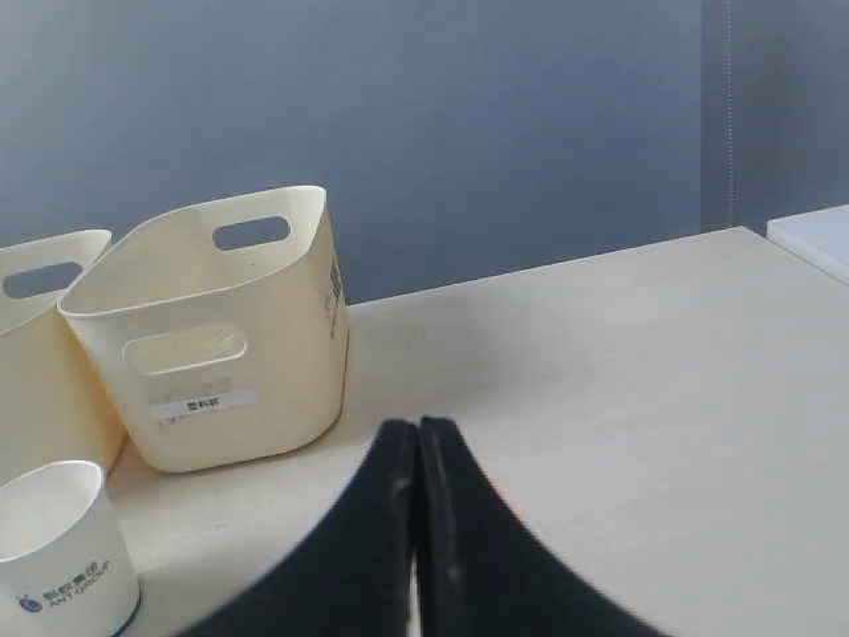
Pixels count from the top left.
1. Tell me the end-effector-frame translation to the paper cup at pixel column 69, row 583. I need it in cm. Count right and up and forward as positive.
-17.2, -17.7, 15.5
